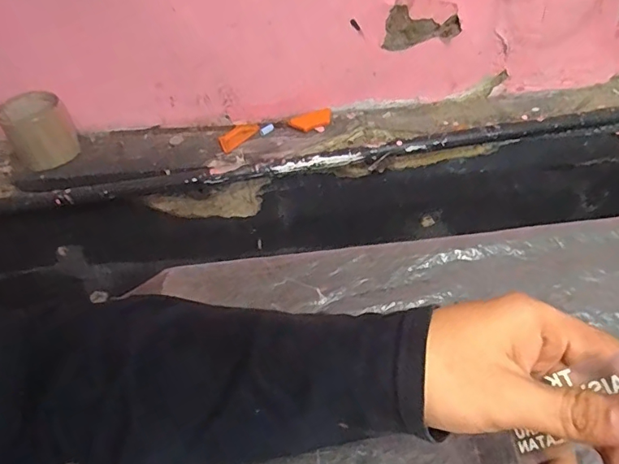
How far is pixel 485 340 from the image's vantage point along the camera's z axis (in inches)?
8.72

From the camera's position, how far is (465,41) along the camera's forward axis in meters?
0.716

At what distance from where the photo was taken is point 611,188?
0.772 m

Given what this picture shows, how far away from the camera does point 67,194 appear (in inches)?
29.44

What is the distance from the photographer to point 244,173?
72.1cm

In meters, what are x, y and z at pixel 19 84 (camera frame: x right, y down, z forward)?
(-0.541, -0.277, 0.907)

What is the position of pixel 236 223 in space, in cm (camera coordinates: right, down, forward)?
(-12.4, -1.4, 82.7)

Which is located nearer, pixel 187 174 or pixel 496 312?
pixel 496 312

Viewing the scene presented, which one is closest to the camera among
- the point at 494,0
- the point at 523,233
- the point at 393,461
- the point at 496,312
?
the point at 496,312

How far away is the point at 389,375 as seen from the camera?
22.2 centimetres

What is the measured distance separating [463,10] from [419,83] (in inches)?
4.86

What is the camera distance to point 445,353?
218 millimetres

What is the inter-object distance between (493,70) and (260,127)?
0.385 meters

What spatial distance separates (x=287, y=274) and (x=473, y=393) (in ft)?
0.753

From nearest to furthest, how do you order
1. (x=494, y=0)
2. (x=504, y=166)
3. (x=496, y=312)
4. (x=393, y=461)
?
(x=496, y=312) < (x=393, y=461) < (x=494, y=0) < (x=504, y=166)

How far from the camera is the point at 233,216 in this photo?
0.816 metres

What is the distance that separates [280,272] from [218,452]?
0.161 meters

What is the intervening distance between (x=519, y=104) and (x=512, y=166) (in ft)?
0.393

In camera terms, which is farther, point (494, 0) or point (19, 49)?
point (19, 49)

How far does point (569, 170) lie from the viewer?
750 mm

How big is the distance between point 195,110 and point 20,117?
10.42 inches

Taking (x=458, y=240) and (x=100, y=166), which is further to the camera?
(x=100, y=166)

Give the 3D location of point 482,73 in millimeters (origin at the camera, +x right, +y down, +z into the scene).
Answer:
(277, -254, 754)
